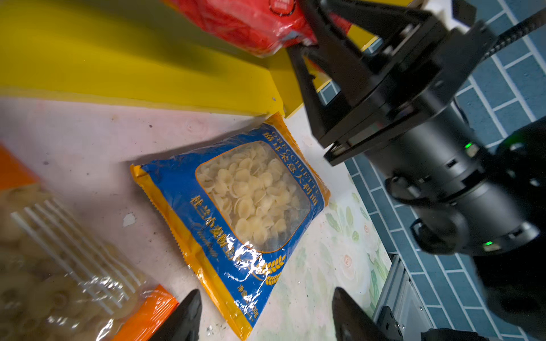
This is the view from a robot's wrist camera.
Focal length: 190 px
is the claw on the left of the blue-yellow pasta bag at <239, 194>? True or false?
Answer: false
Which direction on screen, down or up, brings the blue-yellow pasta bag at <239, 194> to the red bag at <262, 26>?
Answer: up
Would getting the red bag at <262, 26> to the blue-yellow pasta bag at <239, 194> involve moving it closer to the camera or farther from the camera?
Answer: farther
